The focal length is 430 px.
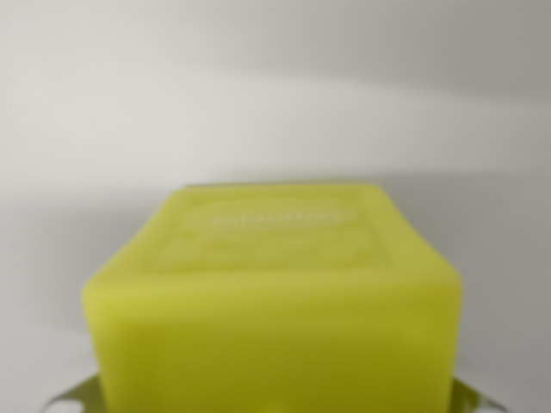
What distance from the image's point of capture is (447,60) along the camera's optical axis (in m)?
0.108

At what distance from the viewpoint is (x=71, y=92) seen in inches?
4.36

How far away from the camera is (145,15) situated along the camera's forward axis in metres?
0.105

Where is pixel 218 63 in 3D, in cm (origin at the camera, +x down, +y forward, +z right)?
(-3.6, 10.8, -1.6)

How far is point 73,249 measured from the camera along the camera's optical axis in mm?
124

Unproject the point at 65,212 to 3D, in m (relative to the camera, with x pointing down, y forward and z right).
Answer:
(0.001, 0.120, -0.059)

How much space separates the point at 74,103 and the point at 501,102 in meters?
0.108

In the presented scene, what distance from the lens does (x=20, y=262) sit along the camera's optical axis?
0.125m

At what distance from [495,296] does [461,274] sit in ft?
0.042

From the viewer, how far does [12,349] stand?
0.440 feet

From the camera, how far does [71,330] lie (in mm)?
132

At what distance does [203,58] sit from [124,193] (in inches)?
1.64

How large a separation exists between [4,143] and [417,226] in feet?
0.368

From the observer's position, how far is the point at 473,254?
0.124m

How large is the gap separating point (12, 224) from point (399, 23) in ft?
0.377

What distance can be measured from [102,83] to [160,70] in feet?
0.050

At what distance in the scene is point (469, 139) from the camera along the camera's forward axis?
0.374 feet

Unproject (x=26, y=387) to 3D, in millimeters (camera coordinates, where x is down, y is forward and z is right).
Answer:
(57, 138, -81)
